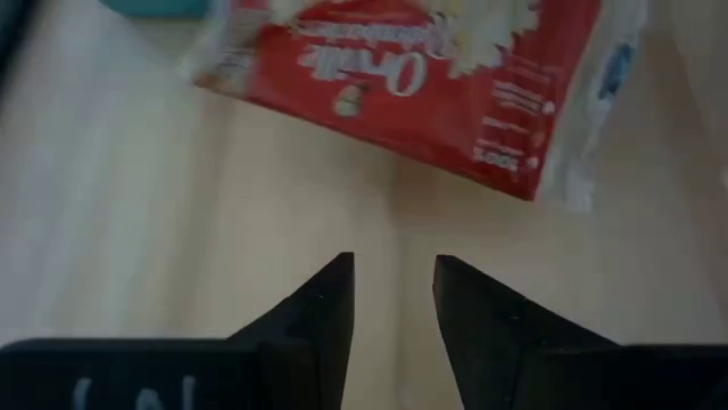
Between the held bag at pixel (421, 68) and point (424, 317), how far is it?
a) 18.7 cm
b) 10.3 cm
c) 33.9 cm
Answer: b) 10.3 cm
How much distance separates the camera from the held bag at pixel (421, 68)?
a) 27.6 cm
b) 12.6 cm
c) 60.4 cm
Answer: b) 12.6 cm
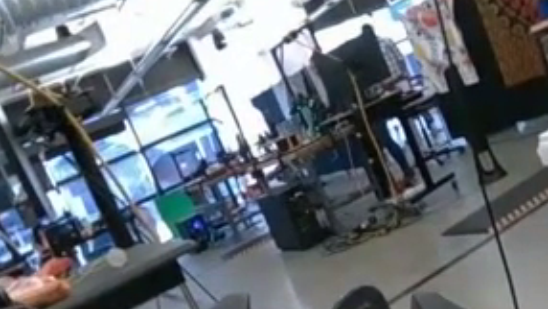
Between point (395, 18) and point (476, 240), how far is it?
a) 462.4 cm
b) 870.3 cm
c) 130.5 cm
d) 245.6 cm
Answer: d) 245.6 cm
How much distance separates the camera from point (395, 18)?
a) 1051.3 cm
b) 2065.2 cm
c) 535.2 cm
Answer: c) 535.2 cm
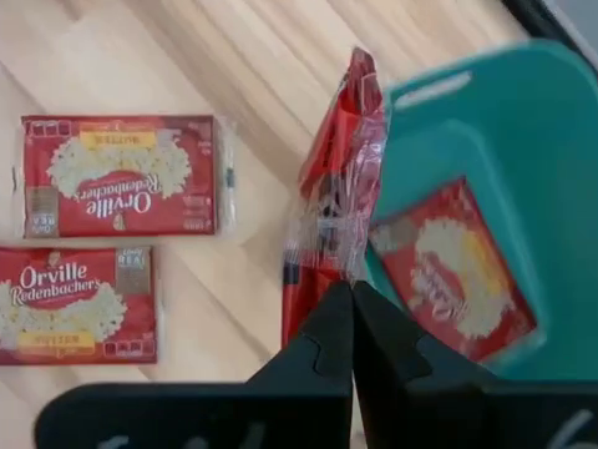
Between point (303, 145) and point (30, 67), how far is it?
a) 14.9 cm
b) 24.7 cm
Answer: b) 24.7 cm
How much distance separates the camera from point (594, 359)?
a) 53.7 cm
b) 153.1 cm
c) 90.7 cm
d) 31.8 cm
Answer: d) 31.8 cm
